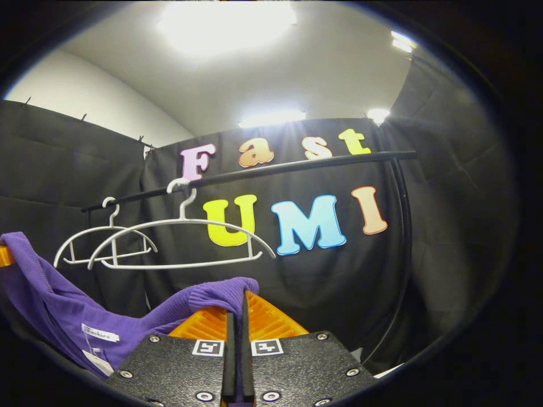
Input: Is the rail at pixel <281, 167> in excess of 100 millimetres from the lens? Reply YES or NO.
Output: YES
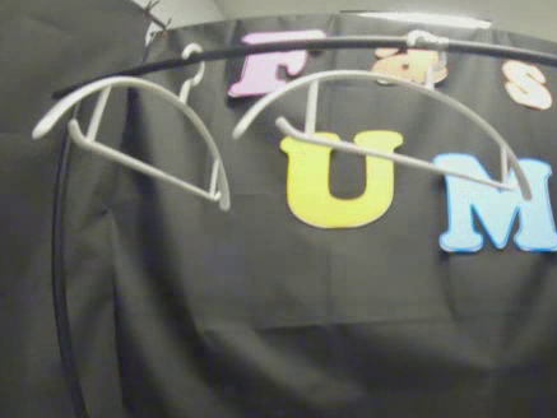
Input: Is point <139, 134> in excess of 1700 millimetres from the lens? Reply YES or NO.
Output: NO
